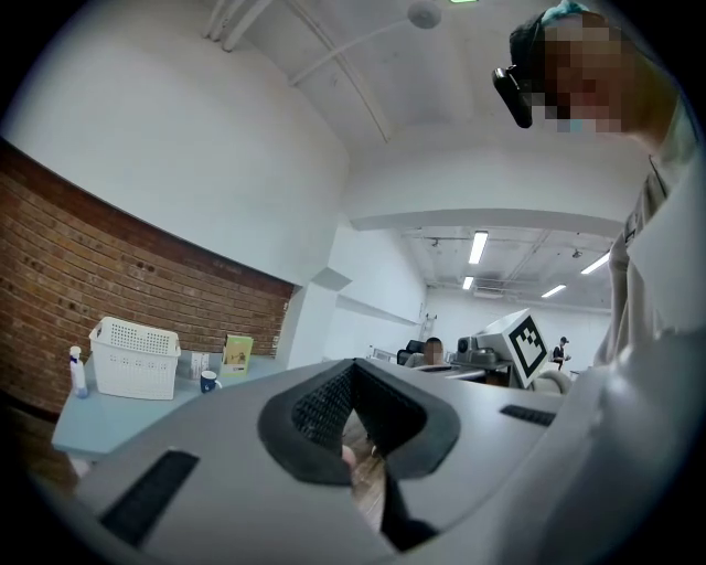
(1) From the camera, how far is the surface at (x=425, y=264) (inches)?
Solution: 181.4 in or so.
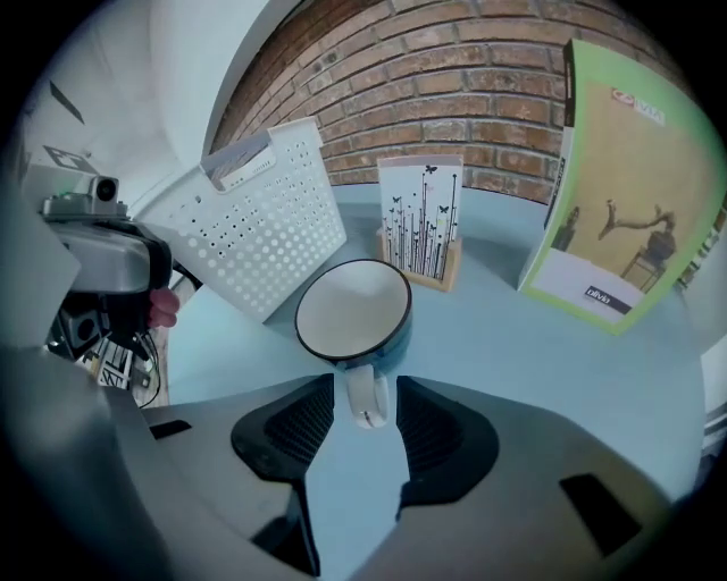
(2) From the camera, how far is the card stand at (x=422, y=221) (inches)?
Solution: 6.9 in or so.
